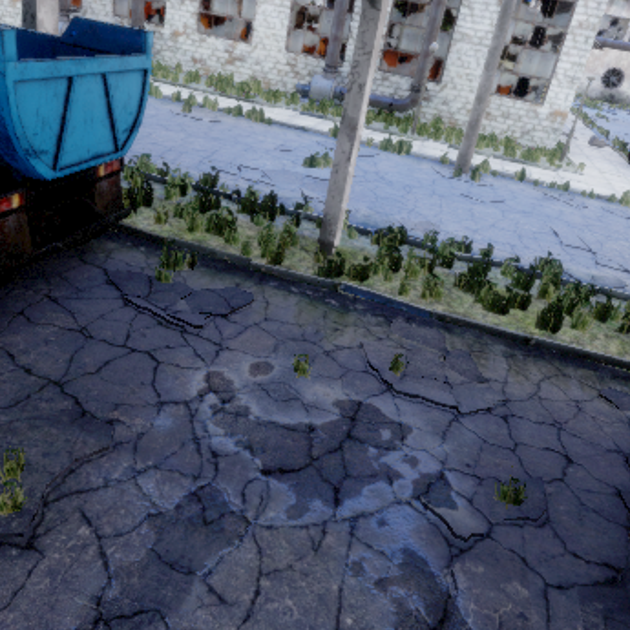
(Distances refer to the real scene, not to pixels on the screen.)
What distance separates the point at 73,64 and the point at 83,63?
0.17 m

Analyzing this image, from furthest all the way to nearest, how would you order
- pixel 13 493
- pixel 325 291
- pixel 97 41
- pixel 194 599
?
pixel 325 291 > pixel 97 41 > pixel 13 493 > pixel 194 599

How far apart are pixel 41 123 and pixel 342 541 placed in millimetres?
5304

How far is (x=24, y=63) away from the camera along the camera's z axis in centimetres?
576

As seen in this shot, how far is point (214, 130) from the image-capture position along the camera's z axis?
1790cm

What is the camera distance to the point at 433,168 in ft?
59.4

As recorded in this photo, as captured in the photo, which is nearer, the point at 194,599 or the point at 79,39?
the point at 194,599

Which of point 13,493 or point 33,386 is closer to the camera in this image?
point 13,493

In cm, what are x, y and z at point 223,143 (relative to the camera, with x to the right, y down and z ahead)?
(-264, -499, 1665)

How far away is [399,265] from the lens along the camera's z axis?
10270mm

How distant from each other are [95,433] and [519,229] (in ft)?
38.0

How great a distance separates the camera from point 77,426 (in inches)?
222

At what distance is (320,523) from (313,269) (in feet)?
16.3

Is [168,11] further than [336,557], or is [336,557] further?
[168,11]

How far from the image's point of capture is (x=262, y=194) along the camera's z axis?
13.1 meters

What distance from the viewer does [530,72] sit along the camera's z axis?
37.5 meters

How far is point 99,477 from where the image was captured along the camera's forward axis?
5177 millimetres

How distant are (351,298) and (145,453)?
179 inches

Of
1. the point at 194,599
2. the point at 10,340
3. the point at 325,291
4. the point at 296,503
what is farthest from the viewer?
the point at 325,291

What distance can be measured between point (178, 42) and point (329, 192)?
2206cm

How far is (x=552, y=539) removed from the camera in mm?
5485

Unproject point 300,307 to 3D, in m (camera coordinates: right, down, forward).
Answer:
(-0.22, -0.13, 8.62)

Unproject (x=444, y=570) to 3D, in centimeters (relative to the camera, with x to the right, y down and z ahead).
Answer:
(108, 212, 497)
